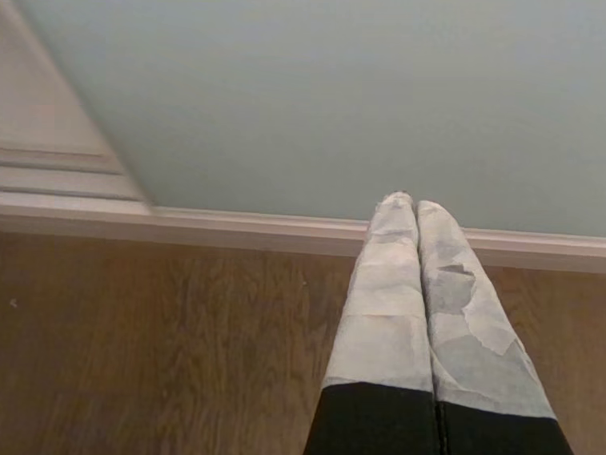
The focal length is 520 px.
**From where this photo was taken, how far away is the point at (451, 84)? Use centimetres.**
Roughly 43.1 cm from the viewpoint.

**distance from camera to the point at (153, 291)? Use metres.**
0.738 m.

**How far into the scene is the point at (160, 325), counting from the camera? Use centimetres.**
That's 71.4 cm.

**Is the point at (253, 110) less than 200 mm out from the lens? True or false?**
False.

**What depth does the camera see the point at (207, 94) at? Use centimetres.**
Looks like 48.7 cm.

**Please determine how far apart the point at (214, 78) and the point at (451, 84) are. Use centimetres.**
roughly 20.4 cm

